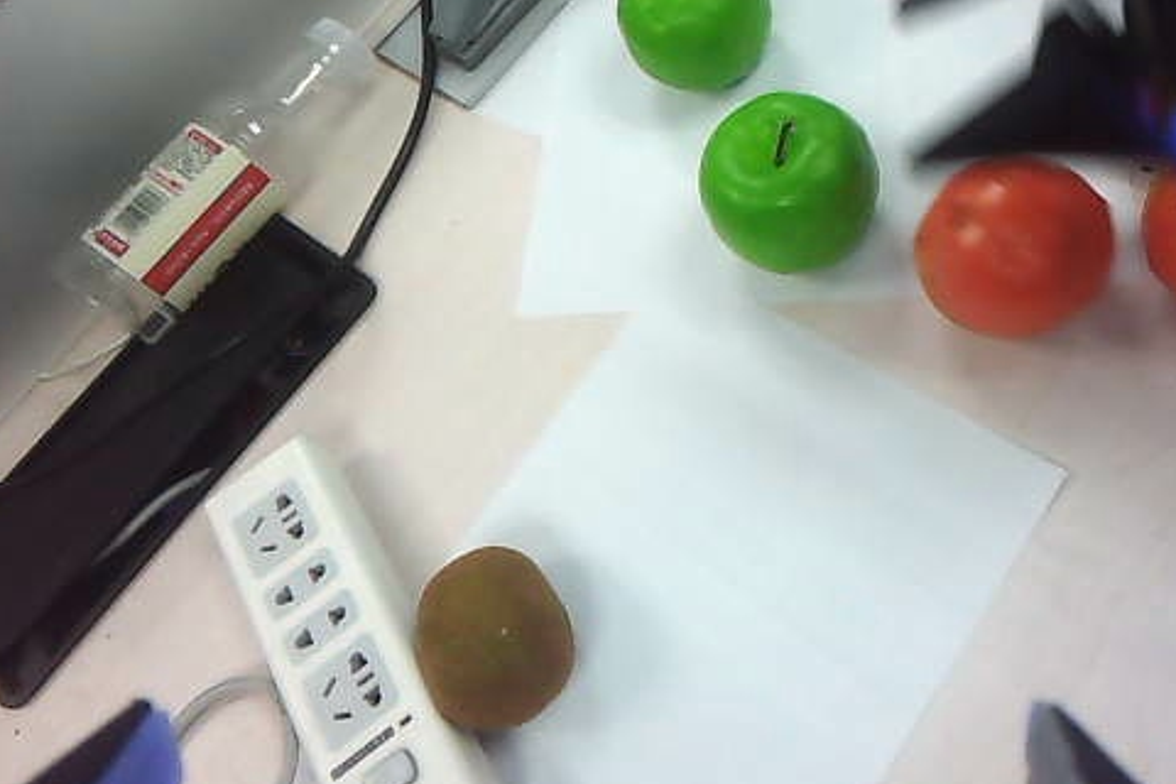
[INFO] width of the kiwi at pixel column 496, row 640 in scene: 0.06 m
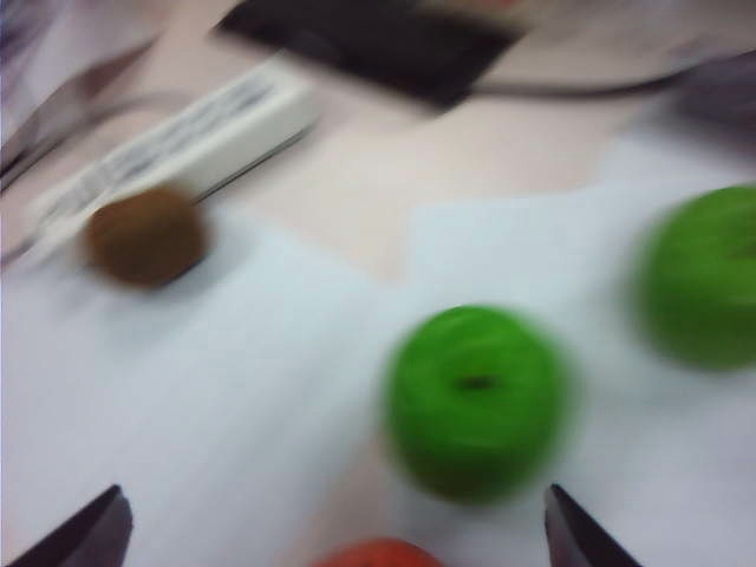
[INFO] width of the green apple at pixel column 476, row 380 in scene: 0.07 m
